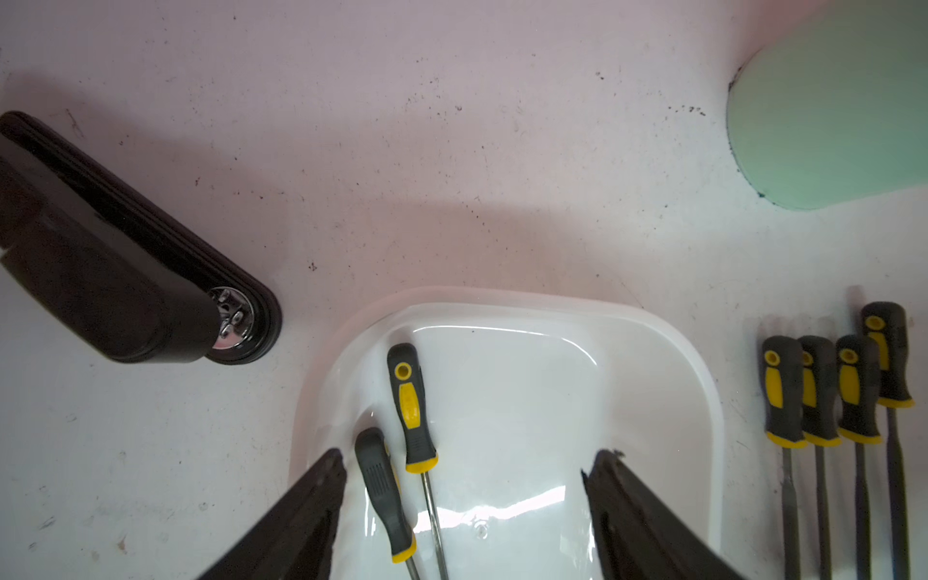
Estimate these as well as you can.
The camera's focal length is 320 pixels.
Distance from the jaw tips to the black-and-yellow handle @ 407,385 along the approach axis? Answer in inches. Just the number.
2.4
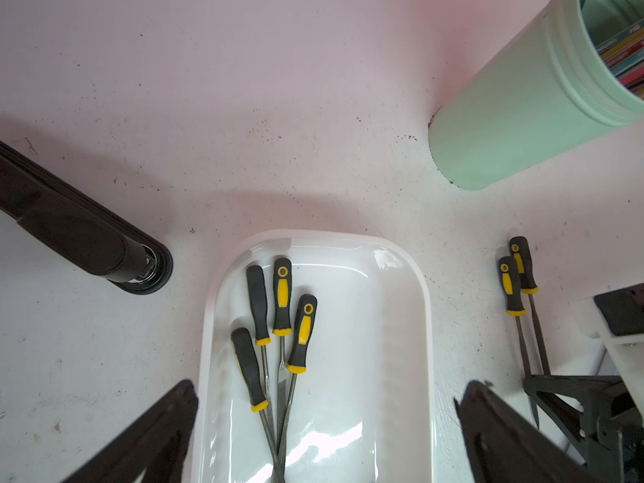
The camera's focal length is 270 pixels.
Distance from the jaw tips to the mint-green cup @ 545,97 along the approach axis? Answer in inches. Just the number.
6.3
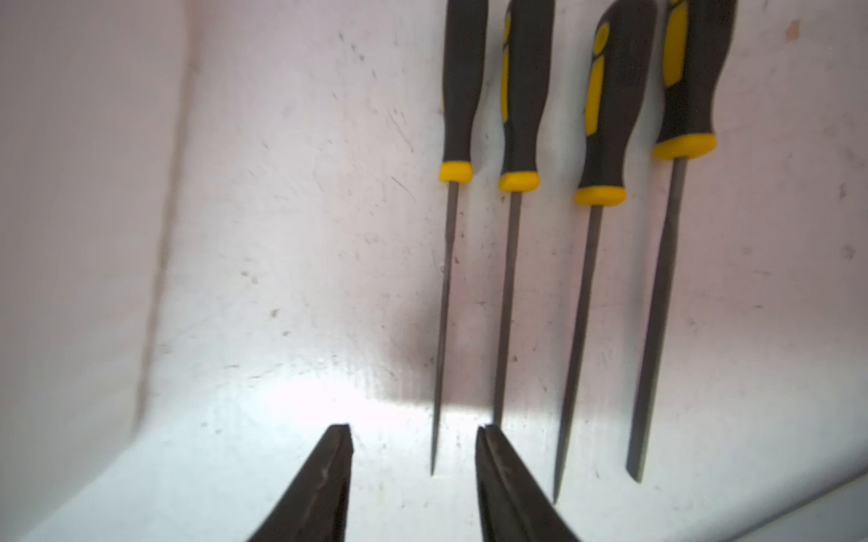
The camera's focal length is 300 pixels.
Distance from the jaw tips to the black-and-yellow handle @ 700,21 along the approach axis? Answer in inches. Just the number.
2.3
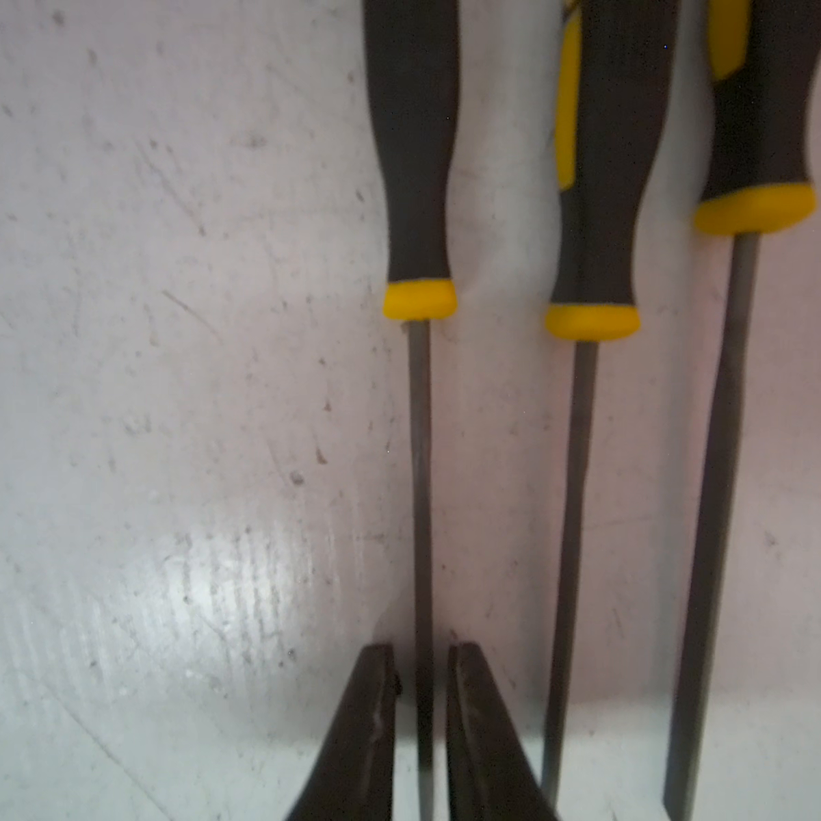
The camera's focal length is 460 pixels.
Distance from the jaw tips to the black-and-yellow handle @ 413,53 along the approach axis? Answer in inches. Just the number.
0.7
